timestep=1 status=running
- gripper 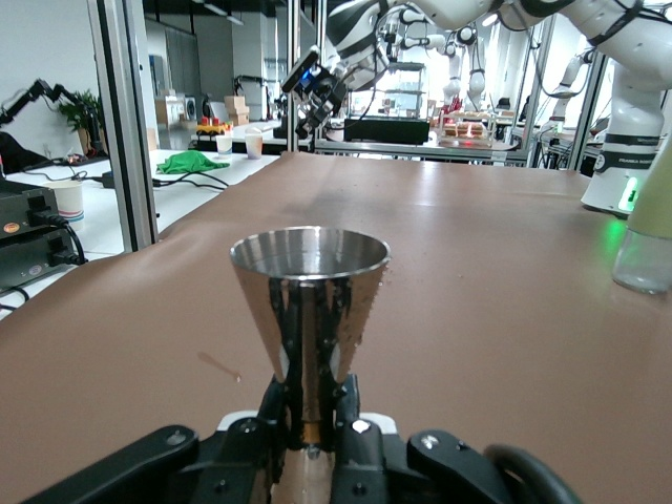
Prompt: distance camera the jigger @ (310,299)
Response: Approx. 10.2 cm.

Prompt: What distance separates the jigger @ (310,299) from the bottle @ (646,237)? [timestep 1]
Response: Approx. 65.1 cm.

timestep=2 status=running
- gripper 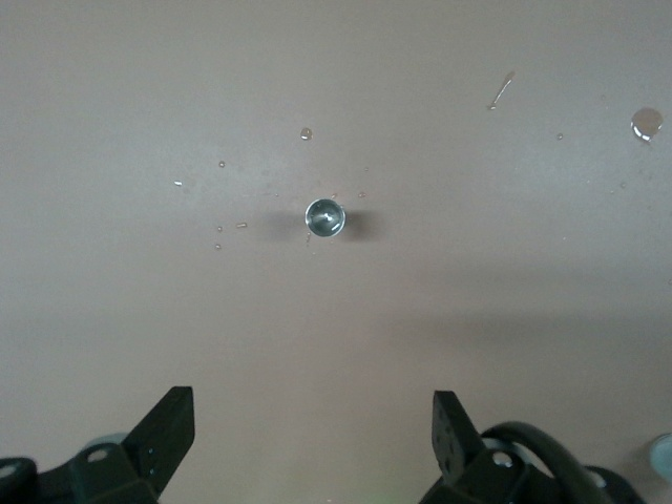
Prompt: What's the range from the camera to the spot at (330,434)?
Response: Approx. 65.1 cm.

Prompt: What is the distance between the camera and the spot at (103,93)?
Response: Approx. 60.5 cm.

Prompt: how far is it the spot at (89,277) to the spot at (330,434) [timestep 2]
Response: Approx. 45.6 cm.

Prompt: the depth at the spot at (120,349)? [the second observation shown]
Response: Approx. 65.0 cm.

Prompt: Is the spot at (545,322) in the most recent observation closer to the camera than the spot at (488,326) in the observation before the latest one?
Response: No.

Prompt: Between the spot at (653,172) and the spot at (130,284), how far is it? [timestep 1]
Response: Approx. 72.7 cm.

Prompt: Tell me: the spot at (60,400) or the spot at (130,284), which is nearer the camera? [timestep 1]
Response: The spot at (60,400).

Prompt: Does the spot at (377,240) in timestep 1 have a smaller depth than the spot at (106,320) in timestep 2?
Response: Yes.

